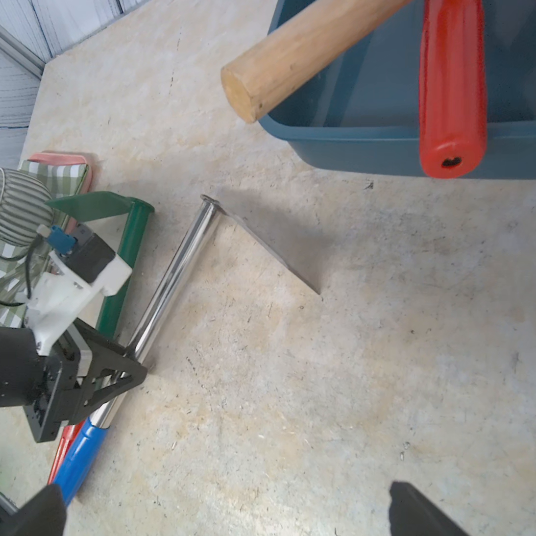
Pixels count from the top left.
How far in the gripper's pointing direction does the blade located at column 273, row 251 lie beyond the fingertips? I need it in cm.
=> approximately 21.5 cm
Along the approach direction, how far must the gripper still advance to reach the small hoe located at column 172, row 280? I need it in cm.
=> approximately 23.8 cm
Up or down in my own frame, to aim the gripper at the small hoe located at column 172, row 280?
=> down
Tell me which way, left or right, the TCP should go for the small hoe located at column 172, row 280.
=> left
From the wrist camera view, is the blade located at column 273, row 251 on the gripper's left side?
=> no
